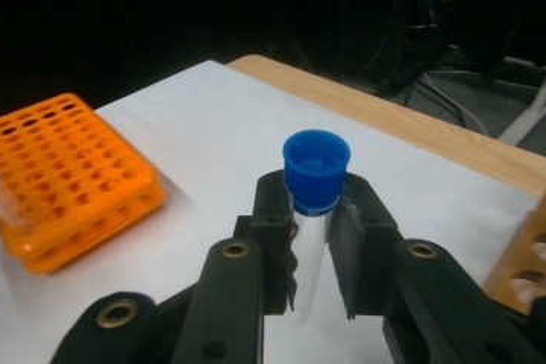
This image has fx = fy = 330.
**how far is the blue cap at pixel 316,152 from the orange rack at pixel 82,181 in real life
Tell me briefly.**
I'd say 11.3 inches.

**Please, the length of the blue cap at pixel 316,152? Tell me briefly.**
About 0.7 inches.

**0.96 inches of clearance, enough for the blue cap at pixel 316,152?**
yes

